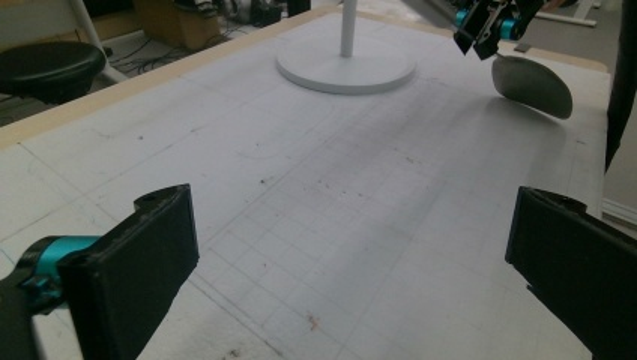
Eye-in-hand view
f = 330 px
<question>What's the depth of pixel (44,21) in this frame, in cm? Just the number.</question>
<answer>154.4</answer>
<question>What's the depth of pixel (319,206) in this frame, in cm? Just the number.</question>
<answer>27.9</answer>
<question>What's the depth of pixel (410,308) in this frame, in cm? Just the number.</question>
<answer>21.3</answer>
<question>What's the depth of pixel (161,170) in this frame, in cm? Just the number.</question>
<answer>30.9</answer>
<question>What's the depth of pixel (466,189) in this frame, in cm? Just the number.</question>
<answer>29.7</answer>
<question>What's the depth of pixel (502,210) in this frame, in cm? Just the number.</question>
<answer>27.8</answer>
